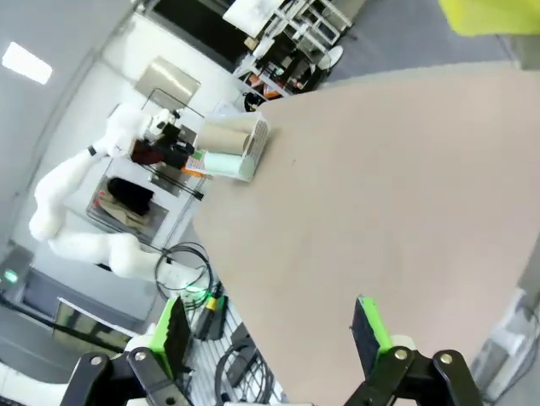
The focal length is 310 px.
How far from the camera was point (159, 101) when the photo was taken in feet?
13.103

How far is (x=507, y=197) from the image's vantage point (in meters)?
0.284

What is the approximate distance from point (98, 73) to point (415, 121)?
438.9 cm

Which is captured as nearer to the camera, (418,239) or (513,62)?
(418,239)

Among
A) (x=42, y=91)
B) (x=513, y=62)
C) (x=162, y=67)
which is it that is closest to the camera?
(x=513, y=62)

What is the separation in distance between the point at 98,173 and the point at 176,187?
1.127 metres

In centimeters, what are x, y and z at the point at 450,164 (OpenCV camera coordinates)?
(24.9, -5.5, 37.9)

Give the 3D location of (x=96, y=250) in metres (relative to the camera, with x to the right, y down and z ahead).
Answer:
(-0.625, 0.165, 0.991)

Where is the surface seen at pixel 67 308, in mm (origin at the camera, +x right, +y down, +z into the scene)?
(-757, 385, 940)

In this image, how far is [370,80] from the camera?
2372 mm

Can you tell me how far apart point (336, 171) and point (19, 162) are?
3969 millimetres

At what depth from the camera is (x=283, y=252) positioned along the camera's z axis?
2.005ft

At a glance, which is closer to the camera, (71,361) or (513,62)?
(513,62)

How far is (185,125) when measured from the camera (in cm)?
420.5

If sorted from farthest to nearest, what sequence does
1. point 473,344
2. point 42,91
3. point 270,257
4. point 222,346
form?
point 42,91
point 222,346
point 270,257
point 473,344

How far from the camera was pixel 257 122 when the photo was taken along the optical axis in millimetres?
926

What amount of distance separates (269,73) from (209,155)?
243.2 cm

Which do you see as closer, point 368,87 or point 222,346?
point 368,87

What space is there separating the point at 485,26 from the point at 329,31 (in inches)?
128.53

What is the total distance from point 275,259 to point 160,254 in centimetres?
63.9

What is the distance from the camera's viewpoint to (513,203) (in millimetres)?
274

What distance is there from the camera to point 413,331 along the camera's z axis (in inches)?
12.19

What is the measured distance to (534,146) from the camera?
27.2 cm
